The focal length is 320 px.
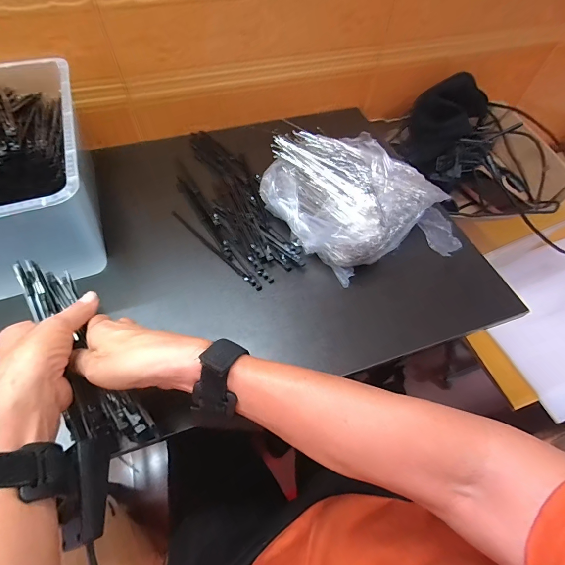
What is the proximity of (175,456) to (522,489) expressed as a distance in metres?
0.45

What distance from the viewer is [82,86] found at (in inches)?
19.59

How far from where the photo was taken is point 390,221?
0.44 meters

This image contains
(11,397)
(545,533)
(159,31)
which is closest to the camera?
(545,533)

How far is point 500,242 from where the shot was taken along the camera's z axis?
864 mm

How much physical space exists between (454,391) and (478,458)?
102.6cm

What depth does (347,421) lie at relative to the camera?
0.22 meters

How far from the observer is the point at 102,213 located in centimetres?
55.5

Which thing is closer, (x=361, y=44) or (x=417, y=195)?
(x=417, y=195)

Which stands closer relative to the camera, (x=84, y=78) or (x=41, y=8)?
(x=41, y=8)

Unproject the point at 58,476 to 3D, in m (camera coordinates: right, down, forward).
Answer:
(-0.148, 0.128, 0.214)

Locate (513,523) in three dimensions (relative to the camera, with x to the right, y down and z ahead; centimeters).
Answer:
(12.9, 13.4, 18.1)

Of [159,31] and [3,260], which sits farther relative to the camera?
[159,31]

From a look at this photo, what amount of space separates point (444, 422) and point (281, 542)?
26.3 centimetres

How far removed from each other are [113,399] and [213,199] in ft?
1.13

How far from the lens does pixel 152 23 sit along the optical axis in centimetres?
46.4

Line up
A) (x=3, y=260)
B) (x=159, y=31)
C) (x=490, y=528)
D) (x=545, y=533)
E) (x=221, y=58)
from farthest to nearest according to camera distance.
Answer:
1. (x=221, y=58)
2. (x=159, y=31)
3. (x=3, y=260)
4. (x=490, y=528)
5. (x=545, y=533)

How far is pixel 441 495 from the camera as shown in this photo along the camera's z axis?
208 millimetres

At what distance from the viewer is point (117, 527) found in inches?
23.08

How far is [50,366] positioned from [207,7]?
519 mm

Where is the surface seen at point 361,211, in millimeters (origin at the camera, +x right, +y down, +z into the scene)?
(106, -96, 435)

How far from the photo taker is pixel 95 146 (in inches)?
21.96

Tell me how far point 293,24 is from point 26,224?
0.50 metres
